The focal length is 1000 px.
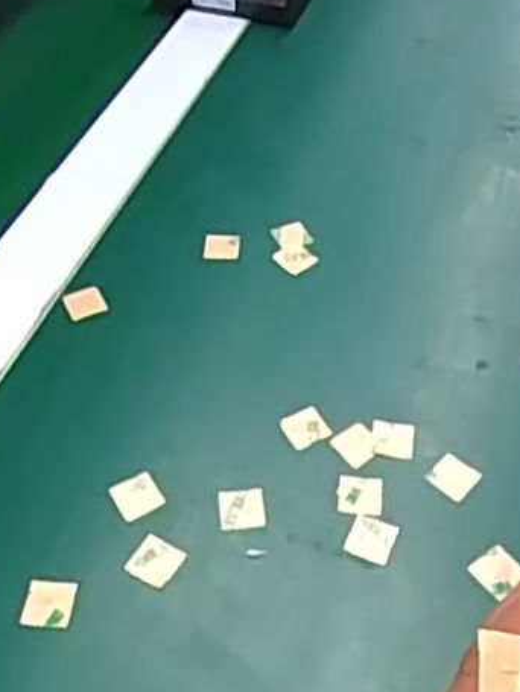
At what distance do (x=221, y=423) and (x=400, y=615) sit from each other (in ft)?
0.320

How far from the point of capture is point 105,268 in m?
0.434

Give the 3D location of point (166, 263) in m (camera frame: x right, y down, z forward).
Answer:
(-0.041, -0.036, 0.440)

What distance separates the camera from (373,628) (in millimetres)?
328

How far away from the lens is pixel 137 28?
2.177 feet

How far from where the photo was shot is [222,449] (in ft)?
1.227

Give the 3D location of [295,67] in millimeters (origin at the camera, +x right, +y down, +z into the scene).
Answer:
(20, -156, 550)

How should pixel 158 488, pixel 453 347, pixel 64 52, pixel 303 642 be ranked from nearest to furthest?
pixel 303 642
pixel 158 488
pixel 453 347
pixel 64 52

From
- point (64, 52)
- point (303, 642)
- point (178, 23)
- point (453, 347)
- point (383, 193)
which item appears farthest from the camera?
point (64, 52)

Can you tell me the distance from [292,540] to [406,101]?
0.902 ft

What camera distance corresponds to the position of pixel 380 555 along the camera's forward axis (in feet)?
1.137

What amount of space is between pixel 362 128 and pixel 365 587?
0.258 metres

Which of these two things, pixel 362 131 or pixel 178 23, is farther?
pixel 178 23

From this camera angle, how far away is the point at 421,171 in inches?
19.40

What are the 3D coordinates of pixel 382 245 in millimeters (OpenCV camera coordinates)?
(56, -46, 453)

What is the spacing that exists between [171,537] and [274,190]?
7.25 inches

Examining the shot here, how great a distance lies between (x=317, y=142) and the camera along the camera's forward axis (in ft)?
1.626

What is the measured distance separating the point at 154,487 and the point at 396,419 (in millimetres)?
94

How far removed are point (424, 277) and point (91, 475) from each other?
169 mm

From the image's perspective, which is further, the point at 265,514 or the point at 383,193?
the point at 383,193

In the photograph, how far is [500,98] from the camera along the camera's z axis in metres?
0.531

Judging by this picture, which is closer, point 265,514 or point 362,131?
point 265,514

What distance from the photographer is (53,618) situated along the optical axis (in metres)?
0.332
